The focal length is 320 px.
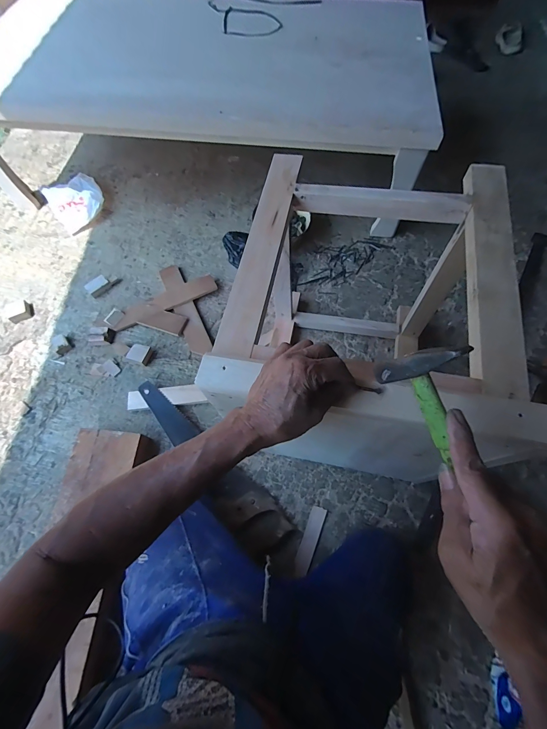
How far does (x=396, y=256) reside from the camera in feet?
3.528

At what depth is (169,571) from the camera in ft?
1.726

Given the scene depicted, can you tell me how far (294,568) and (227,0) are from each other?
5.639ft

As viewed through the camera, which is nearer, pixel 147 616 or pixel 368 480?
pixel 147 616

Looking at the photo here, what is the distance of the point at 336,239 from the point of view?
3.615 ft

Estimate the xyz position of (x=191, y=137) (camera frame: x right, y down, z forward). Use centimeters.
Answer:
(-22.5, -61.8, 88.2)

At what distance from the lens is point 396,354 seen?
892 millimetres

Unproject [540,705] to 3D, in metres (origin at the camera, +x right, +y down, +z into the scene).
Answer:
(0.169, 0.216, 0.205)

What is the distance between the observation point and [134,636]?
1.524 ft

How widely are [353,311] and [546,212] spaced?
80.2 cm

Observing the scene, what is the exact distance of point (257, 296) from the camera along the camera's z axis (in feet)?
1.542

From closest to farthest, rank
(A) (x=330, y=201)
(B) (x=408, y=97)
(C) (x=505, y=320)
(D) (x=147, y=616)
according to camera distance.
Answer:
(C) (x=505, y=320) < (D) (x=147, y=616) < (A) (x=330, y=201) < (B) (x=408, y=97)

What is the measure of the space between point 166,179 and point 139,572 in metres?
1.298

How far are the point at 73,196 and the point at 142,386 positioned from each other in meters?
0.799

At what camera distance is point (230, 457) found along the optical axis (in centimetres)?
32.2

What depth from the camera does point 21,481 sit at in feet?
2.601

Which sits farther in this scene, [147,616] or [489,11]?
[489,11]

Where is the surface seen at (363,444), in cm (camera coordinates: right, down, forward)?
(14.7, 13.1, 53.0)

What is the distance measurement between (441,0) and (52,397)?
274.9 centimetres

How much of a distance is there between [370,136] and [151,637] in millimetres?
1075

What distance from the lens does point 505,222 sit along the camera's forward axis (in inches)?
19.39

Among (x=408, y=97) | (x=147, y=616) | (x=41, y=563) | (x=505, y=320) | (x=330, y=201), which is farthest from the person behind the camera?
(x=408, y=97)

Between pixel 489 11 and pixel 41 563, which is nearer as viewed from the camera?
pixel 41 563
